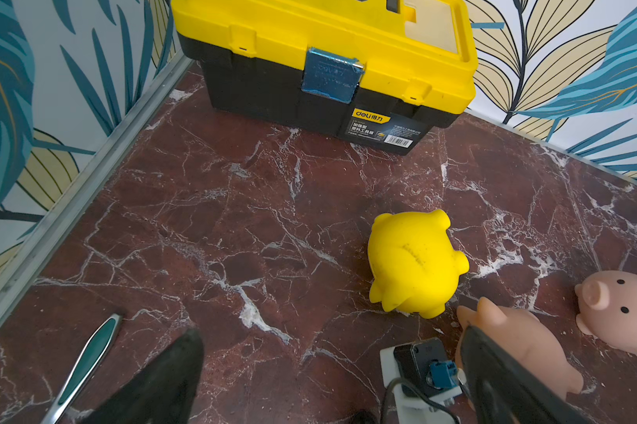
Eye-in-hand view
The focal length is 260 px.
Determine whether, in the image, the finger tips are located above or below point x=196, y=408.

Above

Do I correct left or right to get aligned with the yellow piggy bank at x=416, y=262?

Right

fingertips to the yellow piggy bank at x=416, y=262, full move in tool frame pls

Right 9.3 cm, down 10.6 cm, forward 15.8 cm

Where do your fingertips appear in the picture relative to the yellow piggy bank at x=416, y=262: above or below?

Below

